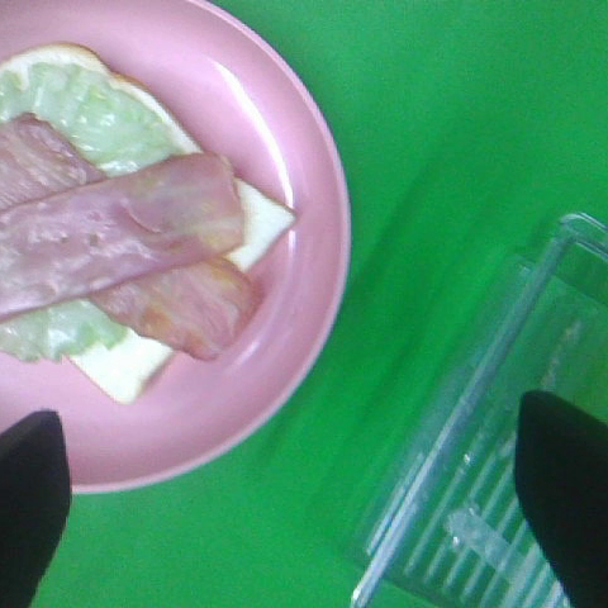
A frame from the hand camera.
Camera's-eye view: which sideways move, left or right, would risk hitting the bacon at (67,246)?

left

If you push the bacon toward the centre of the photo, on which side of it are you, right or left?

left

